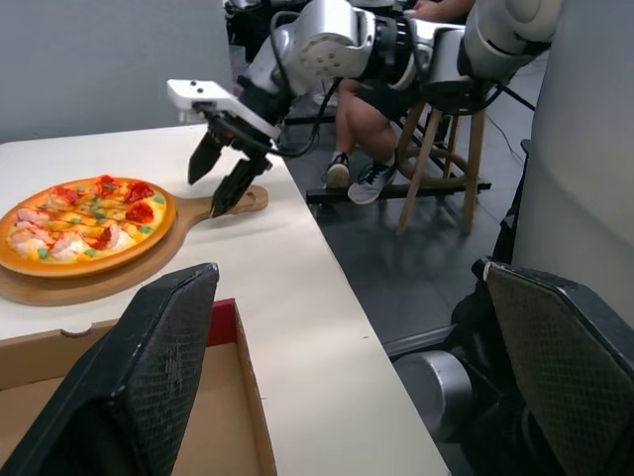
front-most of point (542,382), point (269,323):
point (542,382)
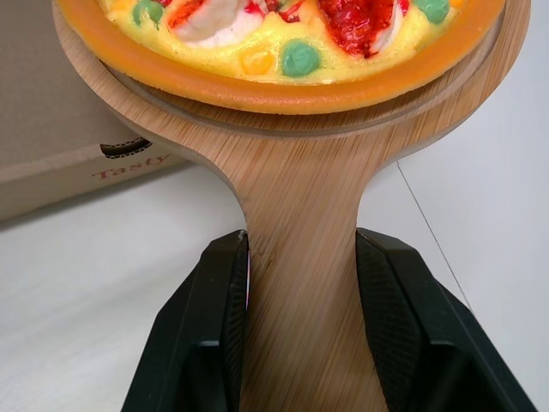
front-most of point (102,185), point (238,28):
point (238,28)
